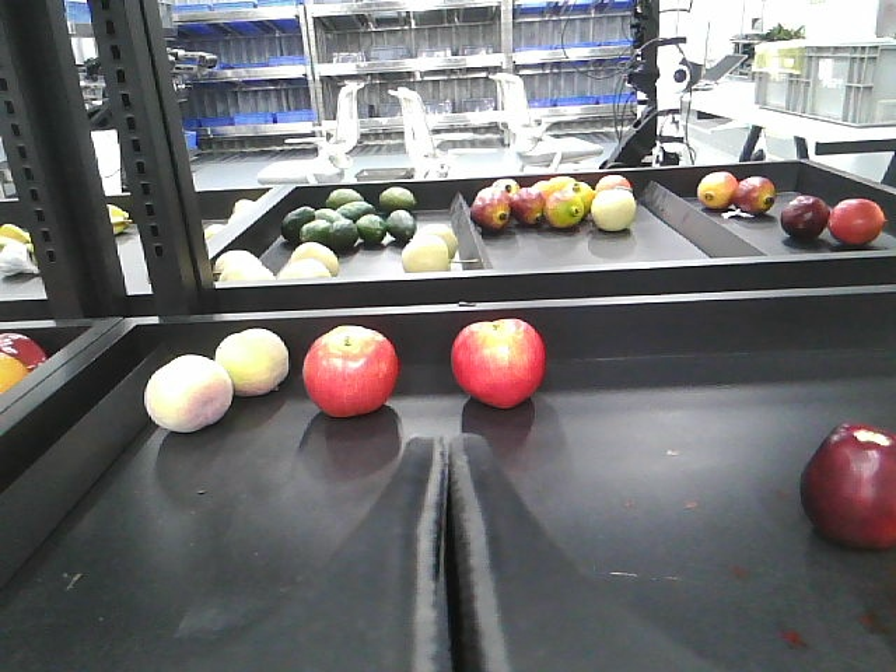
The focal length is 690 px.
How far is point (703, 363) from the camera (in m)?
0.80
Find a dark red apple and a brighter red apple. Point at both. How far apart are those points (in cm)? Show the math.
Dark red apple: at (499, 357), depth: about 69.2 cm
Brighter red apple: at (350, 370), depth: about 68.8 cm
Offset in the image plane: about 14.8 cm
Depth offset = 69.2 - 68.8 = 0.4 cm
Distance = sqrt(offset in the image plane^2 + depth offset^2) = sqrt(14.8^2 + 0.4^2) = 14.8 cm
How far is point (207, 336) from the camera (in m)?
0.83
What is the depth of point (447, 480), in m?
0.10
